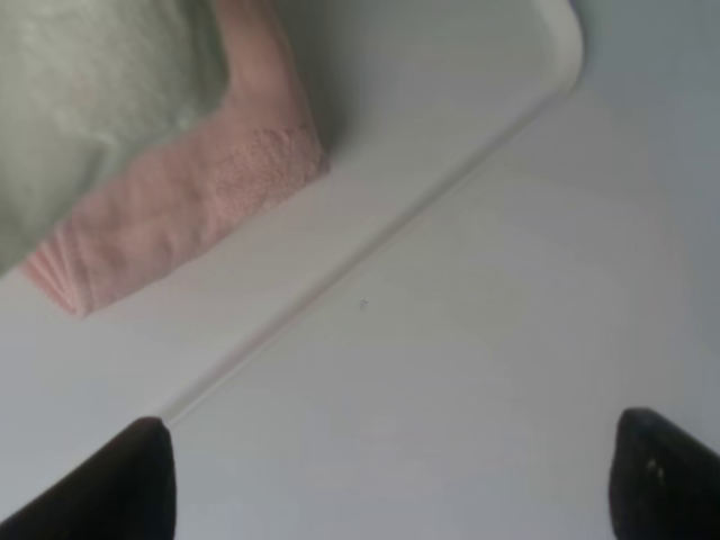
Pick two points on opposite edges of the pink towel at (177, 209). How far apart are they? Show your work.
Physical span: about 12.1 cm
Opposite edges: (109, 303), (291, 54)
Span in pixels = sqrt((291 - 109)^2 + (303 - 54)^2) = 308 px
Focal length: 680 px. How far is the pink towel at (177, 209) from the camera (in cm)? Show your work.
Depth = focal length * physical span / span in pixels = 680 * 12.1 / 308 = 26.7 cm
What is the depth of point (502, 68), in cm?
34.2
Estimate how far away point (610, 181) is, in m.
0.360
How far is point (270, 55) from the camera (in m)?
0.263
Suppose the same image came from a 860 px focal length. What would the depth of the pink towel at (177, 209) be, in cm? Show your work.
Depth = focal length * physical span / span in pixels = 860 * 12.1 / 308 = 33.8 cm
